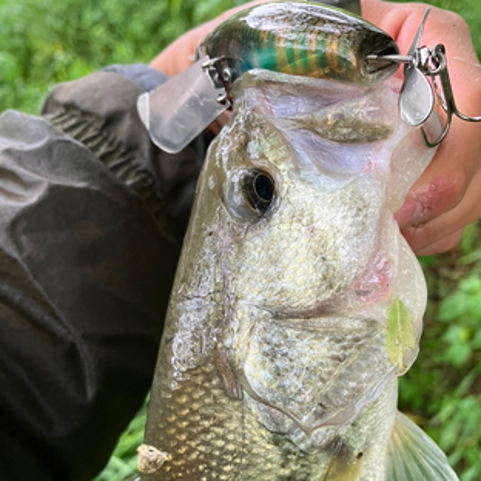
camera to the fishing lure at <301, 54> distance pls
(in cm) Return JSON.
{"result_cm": 19.6}
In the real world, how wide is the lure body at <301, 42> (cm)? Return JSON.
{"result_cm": 1.8}
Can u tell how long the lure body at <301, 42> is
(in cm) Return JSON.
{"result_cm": 4.8}
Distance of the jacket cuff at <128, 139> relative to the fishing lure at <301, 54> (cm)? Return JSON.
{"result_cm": 14.4}
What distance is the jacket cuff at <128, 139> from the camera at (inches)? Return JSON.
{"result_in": 12.7}
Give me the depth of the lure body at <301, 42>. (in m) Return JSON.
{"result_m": 0.194}
